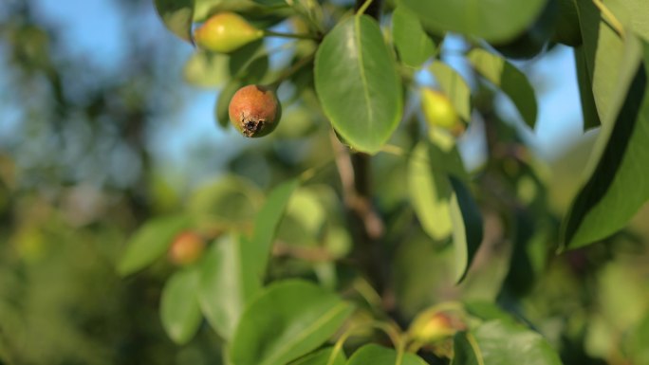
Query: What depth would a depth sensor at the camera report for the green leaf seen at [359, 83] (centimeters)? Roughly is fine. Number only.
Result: 40
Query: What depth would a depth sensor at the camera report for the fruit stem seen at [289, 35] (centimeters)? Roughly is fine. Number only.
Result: 44
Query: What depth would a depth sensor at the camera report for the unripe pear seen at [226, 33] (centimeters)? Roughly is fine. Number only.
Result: 44
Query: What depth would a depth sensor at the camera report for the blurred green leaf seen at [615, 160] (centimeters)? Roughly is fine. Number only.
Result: 36
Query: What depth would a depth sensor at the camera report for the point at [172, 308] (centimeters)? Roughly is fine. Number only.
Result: 59
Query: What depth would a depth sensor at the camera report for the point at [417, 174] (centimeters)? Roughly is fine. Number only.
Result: 59
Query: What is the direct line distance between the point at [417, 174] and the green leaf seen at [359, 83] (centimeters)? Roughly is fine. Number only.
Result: 20
